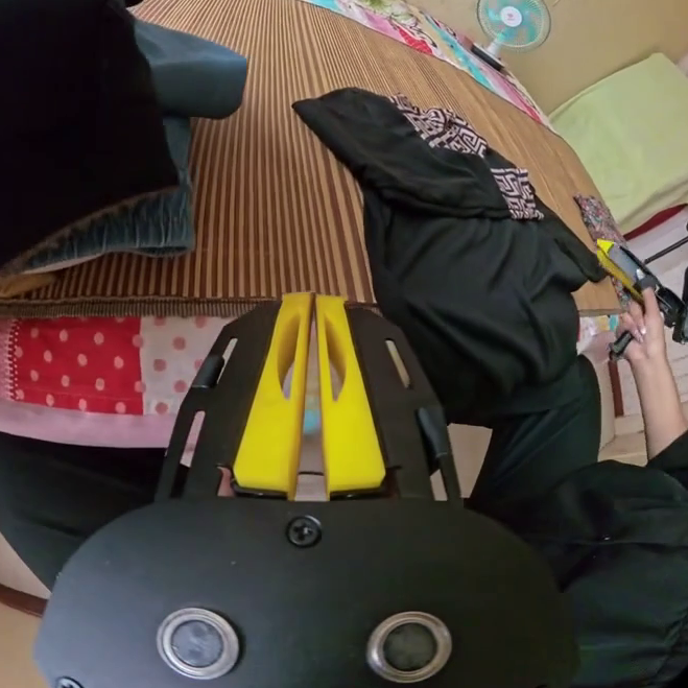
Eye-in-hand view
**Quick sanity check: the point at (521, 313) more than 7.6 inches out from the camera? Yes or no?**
Yes

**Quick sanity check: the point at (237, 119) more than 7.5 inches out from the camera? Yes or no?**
Yes

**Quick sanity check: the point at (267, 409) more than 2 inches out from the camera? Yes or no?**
Yes

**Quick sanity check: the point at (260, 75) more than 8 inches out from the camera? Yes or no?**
Yes

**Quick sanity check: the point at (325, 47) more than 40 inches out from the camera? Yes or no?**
No

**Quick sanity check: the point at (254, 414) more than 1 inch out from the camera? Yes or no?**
Yes

